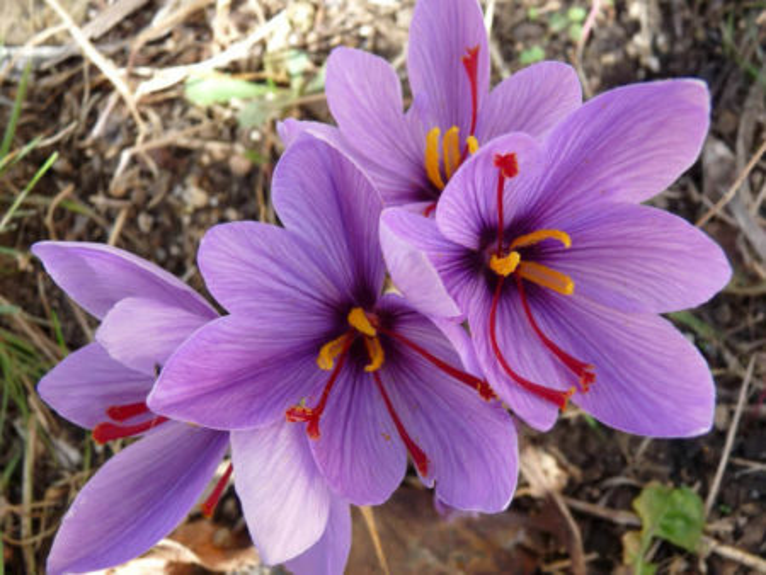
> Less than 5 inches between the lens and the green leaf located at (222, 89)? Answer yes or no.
No.
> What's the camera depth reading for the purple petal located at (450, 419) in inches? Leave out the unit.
7.2
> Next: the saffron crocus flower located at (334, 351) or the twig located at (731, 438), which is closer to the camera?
saffron crocus flower
